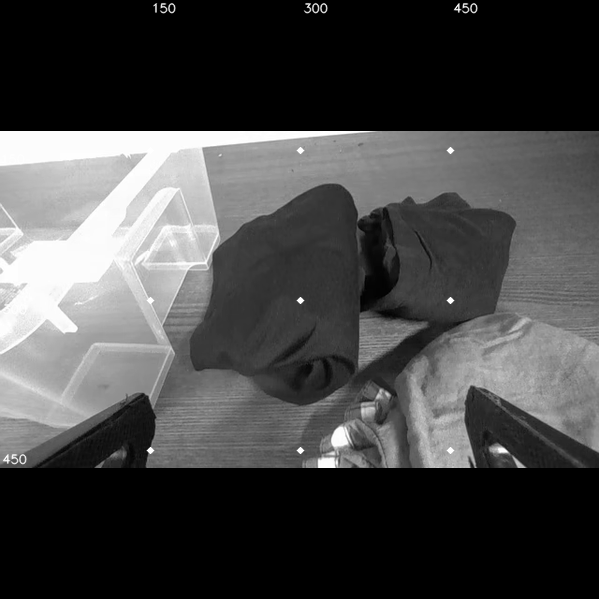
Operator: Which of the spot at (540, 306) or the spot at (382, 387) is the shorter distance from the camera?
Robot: the spot at (382, 387)
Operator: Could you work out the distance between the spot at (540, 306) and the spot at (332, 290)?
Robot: 199 millimeters
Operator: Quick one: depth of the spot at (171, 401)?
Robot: 233 millimeters
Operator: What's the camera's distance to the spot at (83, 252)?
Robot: 153 millimeters
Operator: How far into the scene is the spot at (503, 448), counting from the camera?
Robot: 77 millimeters
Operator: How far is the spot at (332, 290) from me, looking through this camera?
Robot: 204 millimeters
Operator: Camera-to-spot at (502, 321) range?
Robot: 203 millimeters
